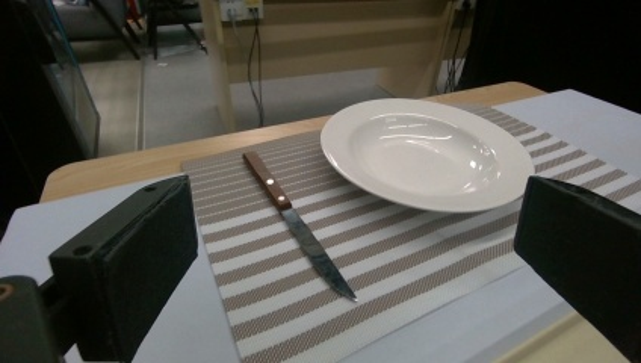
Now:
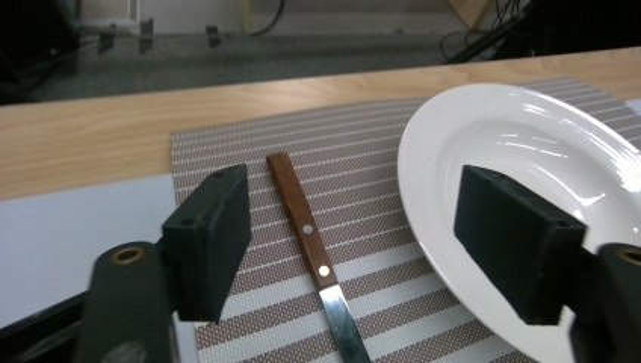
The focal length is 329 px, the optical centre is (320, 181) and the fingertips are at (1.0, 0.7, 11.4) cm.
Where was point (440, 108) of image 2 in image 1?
[346, 115]
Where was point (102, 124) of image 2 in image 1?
[136, 163]
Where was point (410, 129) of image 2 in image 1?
[327, 126]
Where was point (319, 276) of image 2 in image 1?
[279, 202]
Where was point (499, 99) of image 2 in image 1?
[385, 106]
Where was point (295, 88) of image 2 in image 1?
[263, 132]
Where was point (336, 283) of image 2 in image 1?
[291, 206]
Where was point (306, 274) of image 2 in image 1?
[272, 206]
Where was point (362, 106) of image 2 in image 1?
[308, 133]
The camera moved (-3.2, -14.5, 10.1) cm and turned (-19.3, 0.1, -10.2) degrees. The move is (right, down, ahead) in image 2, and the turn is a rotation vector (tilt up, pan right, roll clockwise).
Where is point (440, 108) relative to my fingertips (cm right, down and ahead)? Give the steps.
Same point in image 1: (346, 115)
Lens distortion: small
Corrected for the turn = (346, 115) rotated by (19.3, -0.1, 10.2) degrees = (373, -6)
Parallax in y = -6 - 108 = -114 px
Pixels from centre = -6 - 181 = -187 px
Depth = (focal length * move down - pixels from centre * move ahead) / parallax = (329 * (-14.5) - (-187) * 10.1) / (-114) = (-4770.5 - (-1888.7)) / (-114) = -2881.8 / (-114) = 25.3 cm
Right of the camera = (x - centre x) * depth / focal length = (440 - 320) * 25.3 / 329 = 9.2 cm
Down from the camera = (y - centre y) * depth / focal length = (108 - 181) * 25.3 / 329 = -5.6 cm
From the fingertips = (right, down, depth) - fingertips = (9.2, -5.6, 25.3) - (1.0, 0.7, 11.4) = (8.2, -6.3, 13.9) cm
Would closing now pinch that exact spot? no
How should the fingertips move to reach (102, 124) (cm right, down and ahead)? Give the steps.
Same point in image 1: (136, 163)
Lens distortion: small
Corrected for the turn = (136, 163) rotated by (19.3, -0.1, 10.2) degrees = (134, 8)
Parallax in y = 8 - 124 = -116 px
Pixels from centre = 8 - 181 = -173 px
Depth = (focal length * move down - pixels from centre * move ahead) / parallax = (329 * (-14.5) - (-173) * 10.1) / (-116) = (-4770.5 - (-1747.3)) / (-116) = -3023.2 / (-116) = 26.1 cm
Right of the camera ~ -17.6 cm
Down from the camera ~ -4.6 cm
From the fingertips = (right, down, depth) - fingertips = (-17.6, -4.6, 26.1) - (1.0, 0.7, 11.4) = (-18.6, -5.3, 14.7) cm
Would closing now pinch that exact spot? no
